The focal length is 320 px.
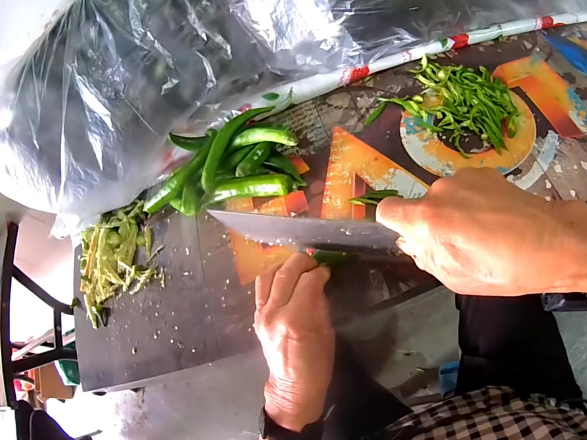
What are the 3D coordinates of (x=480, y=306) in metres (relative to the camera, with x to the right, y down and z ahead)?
(0.291, 0.139, 0.435)

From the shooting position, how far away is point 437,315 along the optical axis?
0.922 m

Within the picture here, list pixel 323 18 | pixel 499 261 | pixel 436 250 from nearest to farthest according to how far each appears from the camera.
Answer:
1. pixel 499 261
2. pixel 436 250
3. pixel 323 18

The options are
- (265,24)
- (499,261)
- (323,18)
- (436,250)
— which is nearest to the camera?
(499,261)

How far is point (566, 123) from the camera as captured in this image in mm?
246

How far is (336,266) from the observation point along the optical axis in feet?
1.016

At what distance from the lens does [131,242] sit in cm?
43.8

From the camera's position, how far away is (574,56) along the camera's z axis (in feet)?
0.866

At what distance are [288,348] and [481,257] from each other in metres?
0.161

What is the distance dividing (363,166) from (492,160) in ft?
0.444

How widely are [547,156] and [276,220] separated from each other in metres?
0.274

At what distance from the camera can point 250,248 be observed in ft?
1.153

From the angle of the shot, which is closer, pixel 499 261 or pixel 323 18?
pixel 499 261

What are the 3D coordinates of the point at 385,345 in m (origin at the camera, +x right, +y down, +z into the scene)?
(0.287, 0.412, 0.962)

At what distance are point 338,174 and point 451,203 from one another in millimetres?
191

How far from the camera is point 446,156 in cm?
29.5

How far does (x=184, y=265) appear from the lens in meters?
0.384

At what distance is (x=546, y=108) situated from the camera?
10.29 inches

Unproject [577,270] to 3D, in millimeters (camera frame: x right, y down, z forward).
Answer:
(136, 25, 110)

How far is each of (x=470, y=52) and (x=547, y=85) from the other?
0.359ft

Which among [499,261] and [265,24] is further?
[265,24]

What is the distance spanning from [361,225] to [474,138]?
0.584 ft

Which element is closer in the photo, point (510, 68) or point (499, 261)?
point (499, 261)
